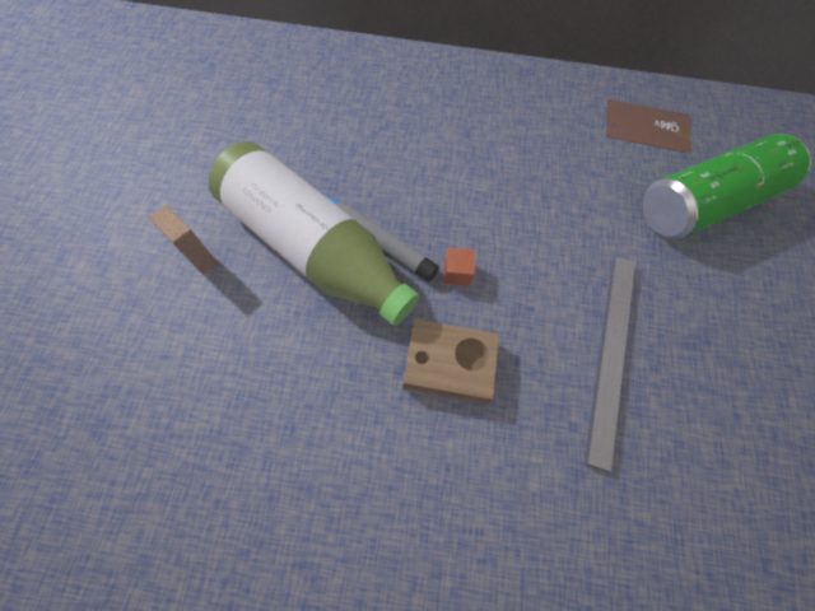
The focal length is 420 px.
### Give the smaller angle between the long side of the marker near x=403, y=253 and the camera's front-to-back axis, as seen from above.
57°

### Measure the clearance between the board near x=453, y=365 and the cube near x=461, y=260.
4 cm

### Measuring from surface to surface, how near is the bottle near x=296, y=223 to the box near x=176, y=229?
3 cm

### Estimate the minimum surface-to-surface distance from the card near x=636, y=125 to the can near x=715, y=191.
3 cm

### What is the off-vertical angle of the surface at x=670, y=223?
0°

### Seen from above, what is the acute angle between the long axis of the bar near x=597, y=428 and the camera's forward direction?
13°

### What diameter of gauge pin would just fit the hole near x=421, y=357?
1 cm

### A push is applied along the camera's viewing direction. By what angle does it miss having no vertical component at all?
67°

